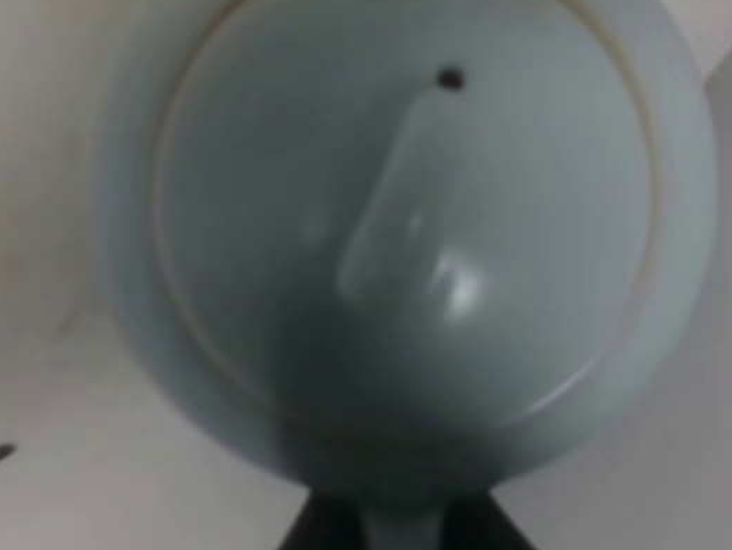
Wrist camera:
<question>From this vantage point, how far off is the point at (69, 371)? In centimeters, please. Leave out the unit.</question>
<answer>22.5</answer>
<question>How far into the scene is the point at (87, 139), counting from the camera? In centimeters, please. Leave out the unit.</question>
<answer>17.8</answer>
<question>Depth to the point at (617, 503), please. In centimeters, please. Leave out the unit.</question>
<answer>34.8</answer>
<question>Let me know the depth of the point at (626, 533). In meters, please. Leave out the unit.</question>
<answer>0.347</answer>
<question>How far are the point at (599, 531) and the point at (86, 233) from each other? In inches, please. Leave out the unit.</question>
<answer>9.9</answer>
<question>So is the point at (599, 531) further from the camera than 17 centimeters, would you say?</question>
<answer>Yes.</answer>
